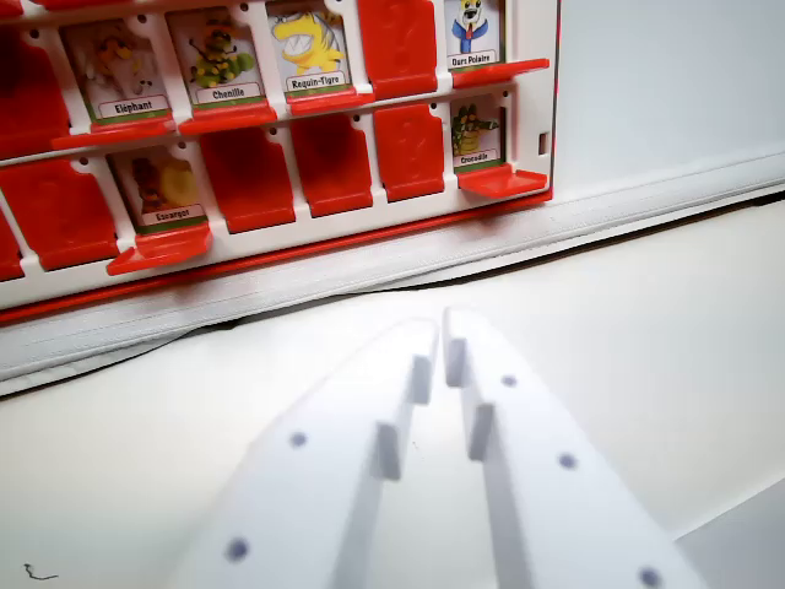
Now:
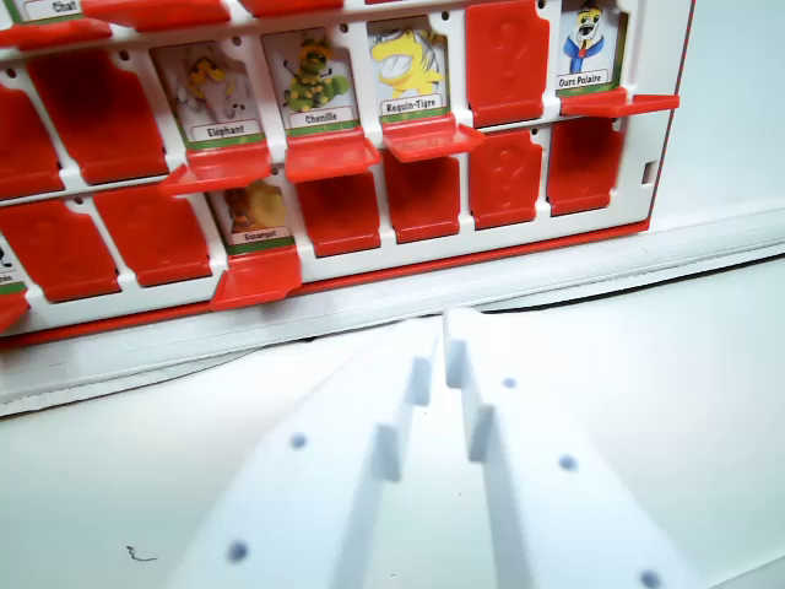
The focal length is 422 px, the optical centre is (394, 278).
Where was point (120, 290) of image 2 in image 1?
[23, 274]
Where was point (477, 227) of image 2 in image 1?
[390, 199]
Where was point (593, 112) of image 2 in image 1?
[477, 80]
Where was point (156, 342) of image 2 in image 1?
[63, 333]
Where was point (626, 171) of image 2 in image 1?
[522, 142]
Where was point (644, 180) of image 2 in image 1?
[541, 151]
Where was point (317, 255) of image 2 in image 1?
[230, 231]
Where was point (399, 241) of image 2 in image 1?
[314, 214]
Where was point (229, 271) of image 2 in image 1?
[137, 249]
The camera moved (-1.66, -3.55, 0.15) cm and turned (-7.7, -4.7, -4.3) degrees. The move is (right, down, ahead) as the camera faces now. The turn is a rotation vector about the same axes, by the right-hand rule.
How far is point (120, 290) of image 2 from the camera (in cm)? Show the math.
Match in image 1: (23, 274)
Lens distortion: small
Without the rotation = (23, 274) rotated by (7.7, 4.7, 4.3) degrees = (79, 194)
Disparity in y = 194 - 290 = -96 px
Pixels from centre = 194 - 278 = -84 px
Depth = (focal length × move down - pixels from centre × move ahead) / disparity = (422 × (-3.55) - (-84) × 0.15) / (-96) = (-1498.1 - (-12.6)) / (-96) = -1485.5 / (-96) = 15.5 cm
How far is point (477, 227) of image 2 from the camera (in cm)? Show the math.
Match in image 1: (390, 199)
Lens distortion: small
Without the rotation = (390, 199) rotated by (7.7, 4.7, 4.3) degrees = (434, 139)
Disparity in y = 139 - 227 = -88 px
Pixels from centre = 139 - 278 = -139 px
Depth = (focal length × move down - pixels from centre × move ahead) / disparity = (422 × (-3.55) - (-139) × 0.15) / (-88) = (-1498.1 - (-20.85)) / (-88) = -1477.25 / (-88) = 16.8 cm
